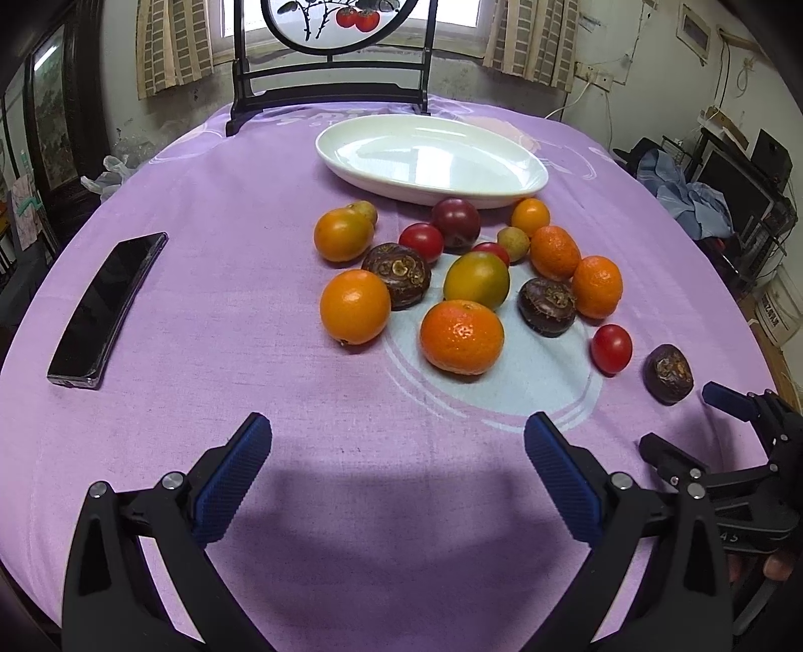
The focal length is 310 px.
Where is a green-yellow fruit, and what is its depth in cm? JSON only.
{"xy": [477, 280], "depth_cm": 16.7}
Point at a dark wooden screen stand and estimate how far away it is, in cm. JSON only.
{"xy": [329, 93], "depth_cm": 43.3}
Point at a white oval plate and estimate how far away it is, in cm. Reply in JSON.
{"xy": [432, 158], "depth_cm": 32.6}
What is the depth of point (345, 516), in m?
0.115
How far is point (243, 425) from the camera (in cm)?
9.4
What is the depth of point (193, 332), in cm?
16.5
